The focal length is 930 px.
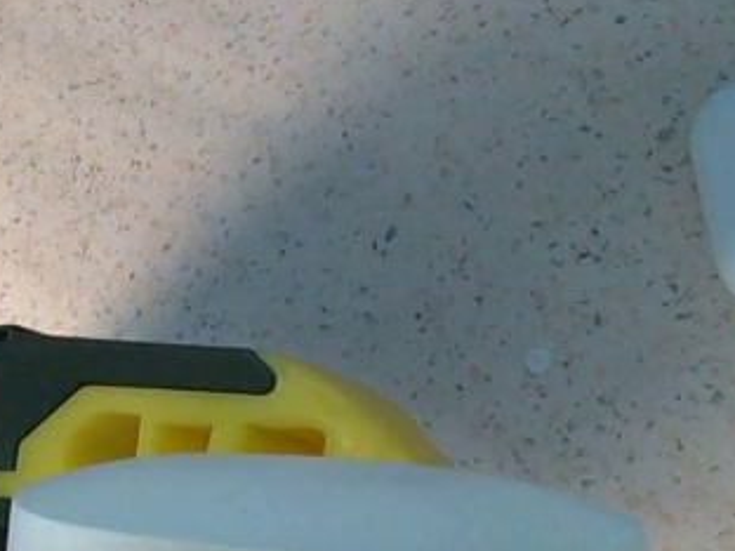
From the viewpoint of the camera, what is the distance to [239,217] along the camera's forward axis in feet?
1.100

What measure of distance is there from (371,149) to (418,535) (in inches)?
9.84

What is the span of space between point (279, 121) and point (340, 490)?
0.870ft

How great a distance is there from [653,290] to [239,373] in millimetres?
172

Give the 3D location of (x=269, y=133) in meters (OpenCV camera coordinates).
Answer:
(-0.036, -0.052, 0.337)

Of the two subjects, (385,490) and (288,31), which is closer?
(385,490)

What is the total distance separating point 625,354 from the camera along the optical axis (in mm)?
261

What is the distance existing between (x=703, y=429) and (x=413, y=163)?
118 millimetres

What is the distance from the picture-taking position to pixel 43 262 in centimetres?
38.1

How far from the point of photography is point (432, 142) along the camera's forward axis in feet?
0.998

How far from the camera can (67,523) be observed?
73 mm

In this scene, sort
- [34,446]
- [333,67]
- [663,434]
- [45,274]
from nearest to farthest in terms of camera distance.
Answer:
[34,446] < [663,434] < [333,67] < [45,274]

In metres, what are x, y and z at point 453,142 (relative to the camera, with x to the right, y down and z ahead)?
(0.026, -0.042, 0.300)

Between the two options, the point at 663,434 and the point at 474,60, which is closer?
the point at 663,434

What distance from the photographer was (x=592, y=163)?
0.911ft

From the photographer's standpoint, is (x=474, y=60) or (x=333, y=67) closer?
(x=474, y=60)

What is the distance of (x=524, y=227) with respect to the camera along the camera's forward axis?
0.283m

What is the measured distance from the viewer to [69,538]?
7.2 centimetres

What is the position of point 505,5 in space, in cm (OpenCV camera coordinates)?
(4.3, -8.5, 30.3)

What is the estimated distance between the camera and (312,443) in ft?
0.380

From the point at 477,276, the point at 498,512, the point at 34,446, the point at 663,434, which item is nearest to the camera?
the point at 498,512

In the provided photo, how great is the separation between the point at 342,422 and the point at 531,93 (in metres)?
0.199

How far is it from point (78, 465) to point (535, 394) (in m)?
0.175
